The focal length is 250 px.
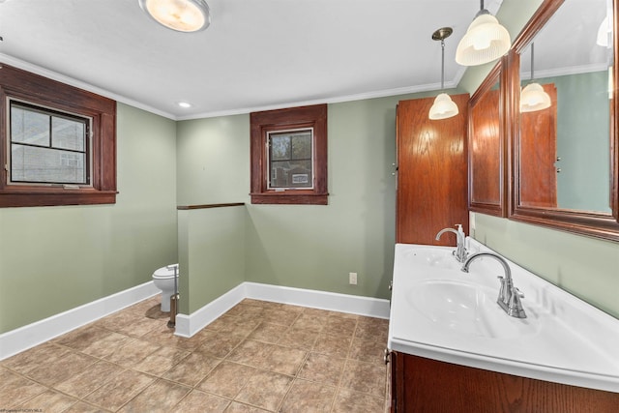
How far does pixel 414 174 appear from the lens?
2033mm

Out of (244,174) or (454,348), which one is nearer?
(454,348)

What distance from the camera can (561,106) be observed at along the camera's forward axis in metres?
0.88

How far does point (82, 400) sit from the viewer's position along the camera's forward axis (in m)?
1.51

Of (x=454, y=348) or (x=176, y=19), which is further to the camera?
(x=176, y=19)

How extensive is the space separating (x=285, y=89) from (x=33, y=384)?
2933 mm

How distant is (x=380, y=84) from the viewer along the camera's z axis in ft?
7.83

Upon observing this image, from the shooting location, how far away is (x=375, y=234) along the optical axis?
2.61m

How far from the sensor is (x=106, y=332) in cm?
226

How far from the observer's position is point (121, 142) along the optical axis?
8.84ft

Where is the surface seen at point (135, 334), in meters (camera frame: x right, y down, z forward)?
(-1.54, 1.14, 2.22)

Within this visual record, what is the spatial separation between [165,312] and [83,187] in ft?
4.88

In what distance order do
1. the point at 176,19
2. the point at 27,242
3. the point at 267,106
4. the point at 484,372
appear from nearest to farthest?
the point at 484,372 → the point at 176,19 → the point at 27,242 → the point at 267,106

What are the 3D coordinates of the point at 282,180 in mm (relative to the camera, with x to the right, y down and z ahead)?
(-318, -312, 2992)

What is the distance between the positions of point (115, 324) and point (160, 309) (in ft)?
1.28

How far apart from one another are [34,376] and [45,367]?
0.31ft

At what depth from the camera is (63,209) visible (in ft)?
7.36

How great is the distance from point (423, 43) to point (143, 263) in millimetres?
3499

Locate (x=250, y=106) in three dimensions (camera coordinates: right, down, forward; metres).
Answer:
(-0.70, -1.18, 2.95)

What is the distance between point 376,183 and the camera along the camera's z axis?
259cm

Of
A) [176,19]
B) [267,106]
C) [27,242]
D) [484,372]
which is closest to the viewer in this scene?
[484,372]

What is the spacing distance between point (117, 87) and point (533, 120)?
323 cm

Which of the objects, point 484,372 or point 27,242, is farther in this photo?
point 27,242
